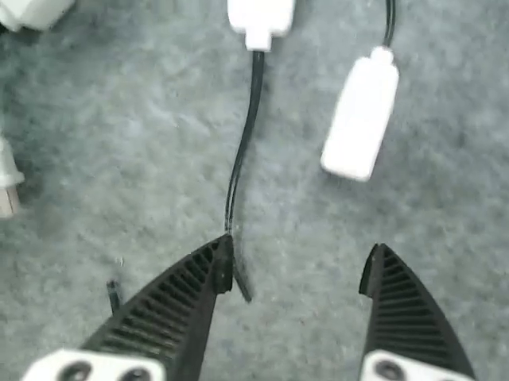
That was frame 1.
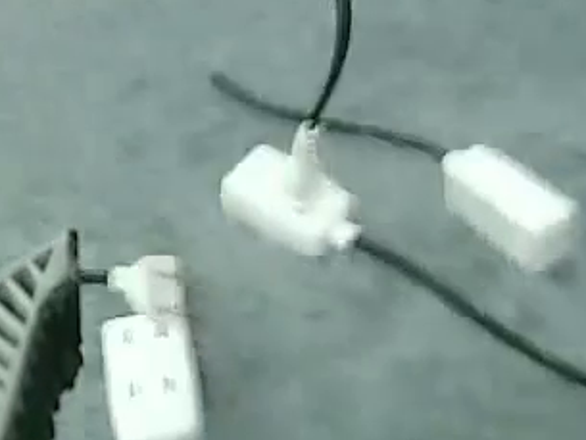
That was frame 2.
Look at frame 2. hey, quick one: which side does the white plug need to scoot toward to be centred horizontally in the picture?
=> left
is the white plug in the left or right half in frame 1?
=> left
